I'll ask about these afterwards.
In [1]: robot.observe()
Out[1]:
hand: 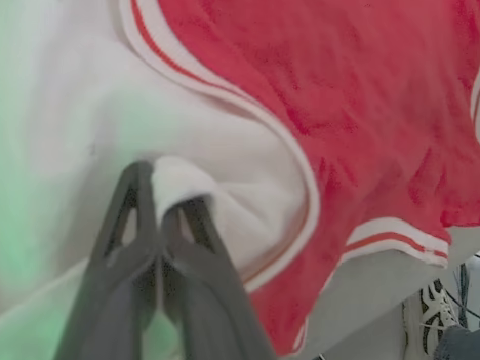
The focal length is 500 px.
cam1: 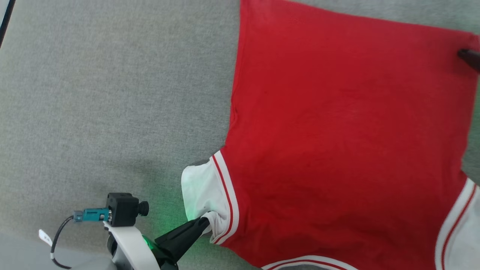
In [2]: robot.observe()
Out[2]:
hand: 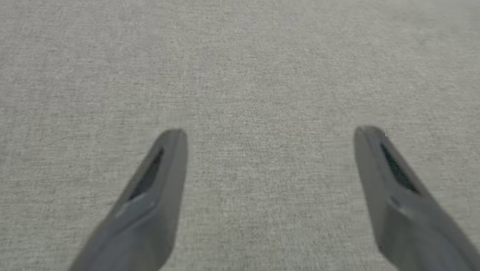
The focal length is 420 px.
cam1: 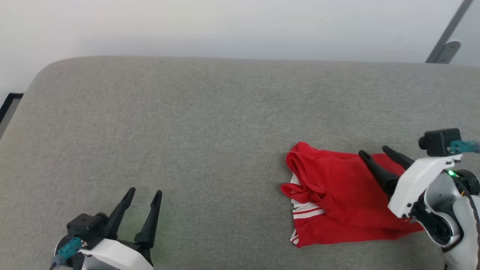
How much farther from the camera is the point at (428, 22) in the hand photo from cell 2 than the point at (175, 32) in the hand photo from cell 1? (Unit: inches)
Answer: 9.8 inches
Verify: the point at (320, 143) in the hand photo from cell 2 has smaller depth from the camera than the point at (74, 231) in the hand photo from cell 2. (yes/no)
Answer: no
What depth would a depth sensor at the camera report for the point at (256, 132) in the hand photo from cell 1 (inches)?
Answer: 5.4 inches
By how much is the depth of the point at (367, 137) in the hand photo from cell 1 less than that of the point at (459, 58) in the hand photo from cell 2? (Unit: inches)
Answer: 5.0 inches
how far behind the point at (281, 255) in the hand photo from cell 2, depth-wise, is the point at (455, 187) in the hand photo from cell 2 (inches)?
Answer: 1.4 inches
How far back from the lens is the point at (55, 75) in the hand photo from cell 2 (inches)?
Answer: 10.6 inches
